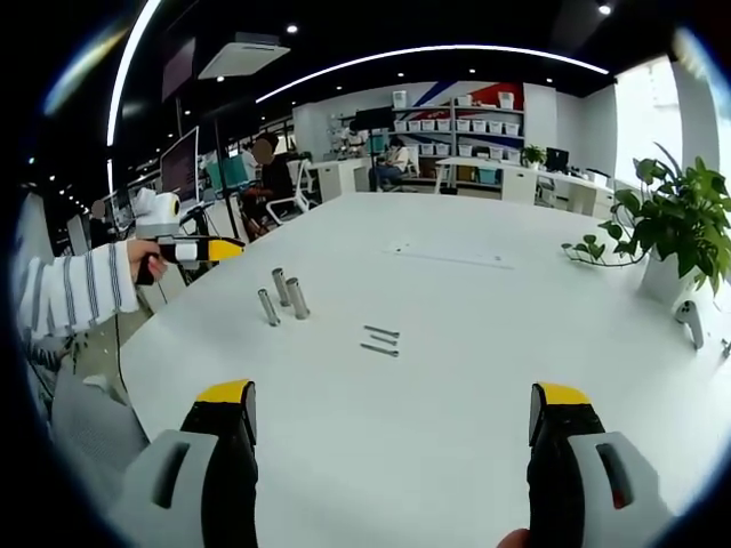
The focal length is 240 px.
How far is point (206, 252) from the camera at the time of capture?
0.256m

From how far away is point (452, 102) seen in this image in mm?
3967

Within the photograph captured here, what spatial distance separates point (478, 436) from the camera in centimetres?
18.3

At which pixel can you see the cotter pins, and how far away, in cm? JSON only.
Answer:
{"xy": [393, 343], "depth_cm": 30.6}

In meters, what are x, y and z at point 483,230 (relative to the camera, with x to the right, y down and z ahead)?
(0.285, -0.135, 0.619)

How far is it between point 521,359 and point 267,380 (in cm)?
31.9

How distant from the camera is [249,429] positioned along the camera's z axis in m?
0.095

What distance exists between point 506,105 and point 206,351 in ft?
18.140

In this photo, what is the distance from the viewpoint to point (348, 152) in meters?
4.345

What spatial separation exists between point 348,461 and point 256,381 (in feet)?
0.516

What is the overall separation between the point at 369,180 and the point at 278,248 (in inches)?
148.31

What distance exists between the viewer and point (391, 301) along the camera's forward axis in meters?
0.383

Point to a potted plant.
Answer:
[674,244]

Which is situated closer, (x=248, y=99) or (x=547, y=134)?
(x=248, y=99)

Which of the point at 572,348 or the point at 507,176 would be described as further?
the point at 507,176

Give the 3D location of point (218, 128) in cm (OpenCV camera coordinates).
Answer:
(-128.4, -119.0, 131.0)

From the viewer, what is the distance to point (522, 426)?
0.180m

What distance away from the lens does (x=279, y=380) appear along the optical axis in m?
0.260

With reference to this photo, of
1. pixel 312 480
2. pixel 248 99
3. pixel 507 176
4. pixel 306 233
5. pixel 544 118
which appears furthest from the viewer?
pixel 544 118
